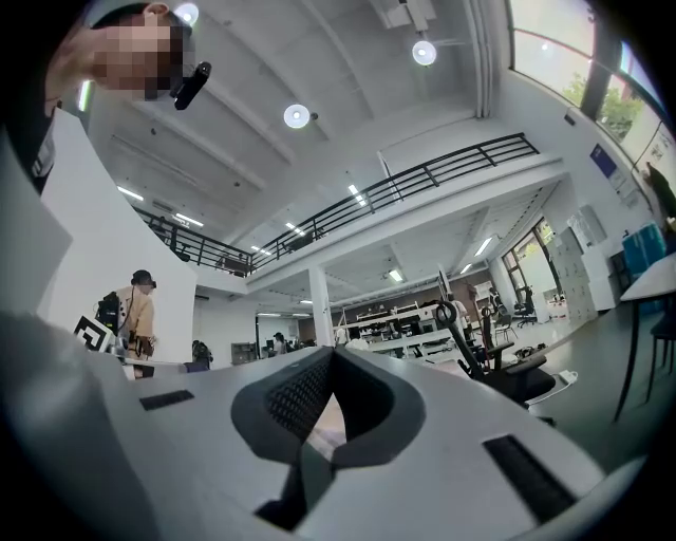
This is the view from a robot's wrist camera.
How far into the scene is the surface at (440, 269), counting from the camera?
2.02 metres
camera distance: the surface at (285, 172) less than the surface at (327, 336)? Yes or no?
No
Tell me which of the surface at (220, 347) and the surface at (459, 206) is more distant from the lens.
The surface at (220, 347)
Can you estimate how far the surface at (220, 347) is from the surface at (440, 269)?
5.90 metres
Can you tell how far the surface at (420, 198) is from the camera?
2.21 metres
Range to the surface at (365, 227)?
2.63 metres
distance from the surface at (420, 198) to the surface at (327, 336)?
2.72 metres
